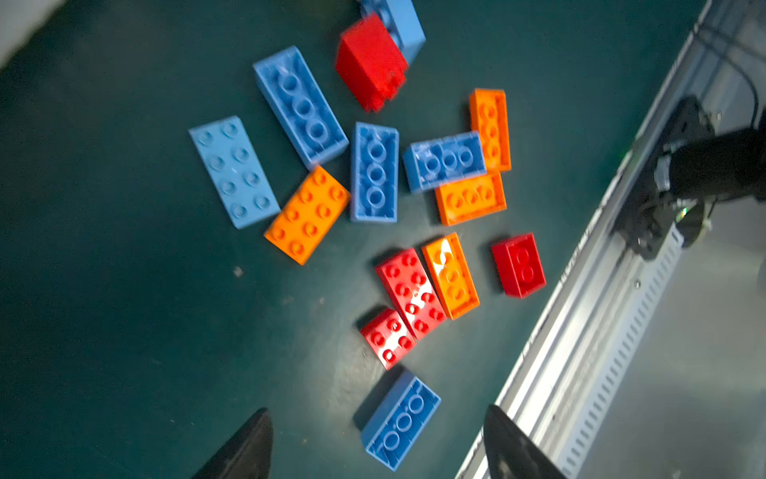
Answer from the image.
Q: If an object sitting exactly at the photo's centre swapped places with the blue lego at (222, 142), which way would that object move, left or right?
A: Left.
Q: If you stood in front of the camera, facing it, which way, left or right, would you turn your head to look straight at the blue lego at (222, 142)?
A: Right.
